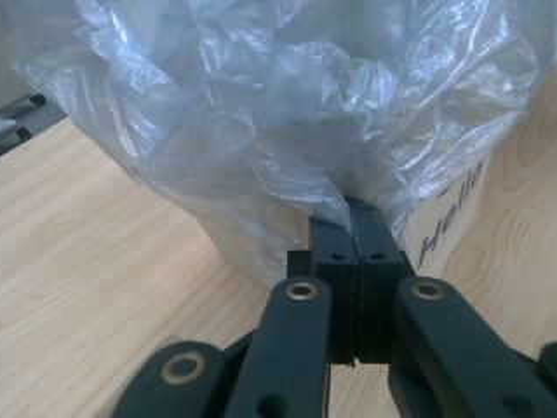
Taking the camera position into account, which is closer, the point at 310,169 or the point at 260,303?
the point at 310,169

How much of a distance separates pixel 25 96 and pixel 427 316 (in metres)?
1.595

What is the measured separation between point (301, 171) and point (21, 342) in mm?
241

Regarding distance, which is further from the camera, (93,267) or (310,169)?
(93,267)

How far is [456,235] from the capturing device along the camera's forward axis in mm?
215

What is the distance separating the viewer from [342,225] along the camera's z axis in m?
0.098

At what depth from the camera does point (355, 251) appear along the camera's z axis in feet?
0.282

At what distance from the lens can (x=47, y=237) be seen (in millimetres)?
315

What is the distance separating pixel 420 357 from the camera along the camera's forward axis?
6.1 centimetres

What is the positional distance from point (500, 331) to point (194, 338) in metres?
0.165

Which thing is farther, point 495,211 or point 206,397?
point 495,211

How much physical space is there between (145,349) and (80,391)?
39 mm

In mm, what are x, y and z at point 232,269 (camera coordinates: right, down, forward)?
(-29, 39, 249)

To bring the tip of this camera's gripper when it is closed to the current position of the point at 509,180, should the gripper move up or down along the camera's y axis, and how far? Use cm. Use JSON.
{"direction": "up", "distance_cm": 2.7}

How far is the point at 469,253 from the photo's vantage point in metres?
0.216

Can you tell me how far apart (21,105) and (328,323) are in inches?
94.97

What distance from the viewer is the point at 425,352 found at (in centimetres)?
5.9

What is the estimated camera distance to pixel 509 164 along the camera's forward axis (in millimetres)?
256

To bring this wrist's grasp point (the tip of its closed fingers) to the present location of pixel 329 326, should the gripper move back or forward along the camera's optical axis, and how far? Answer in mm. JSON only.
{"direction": "back", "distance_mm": 49}

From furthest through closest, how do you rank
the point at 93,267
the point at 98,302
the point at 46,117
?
the point at 46,117 → the point at 93,267 → the point at 98,302

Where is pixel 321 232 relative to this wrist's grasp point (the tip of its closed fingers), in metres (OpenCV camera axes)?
(-0.006, -0.002, -0.018)

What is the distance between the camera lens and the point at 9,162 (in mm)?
418

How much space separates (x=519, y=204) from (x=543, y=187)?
0.024 metres

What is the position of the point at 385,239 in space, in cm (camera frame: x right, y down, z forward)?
(2.5, 0.7, 8.8)

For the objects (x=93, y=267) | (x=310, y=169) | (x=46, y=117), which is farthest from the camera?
(x=46, y=117)

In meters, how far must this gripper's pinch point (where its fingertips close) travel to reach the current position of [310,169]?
0.022

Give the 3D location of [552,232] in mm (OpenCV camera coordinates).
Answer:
(162, 14, 212)
